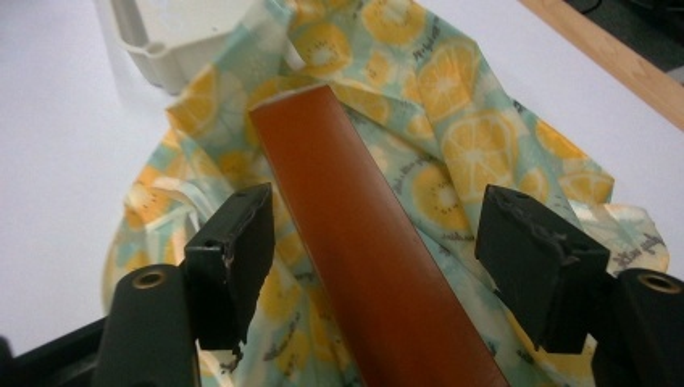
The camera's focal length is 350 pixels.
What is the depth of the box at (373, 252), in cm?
15.4
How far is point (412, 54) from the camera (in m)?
0.24
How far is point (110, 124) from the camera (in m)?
0.25
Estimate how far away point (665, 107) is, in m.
0.31
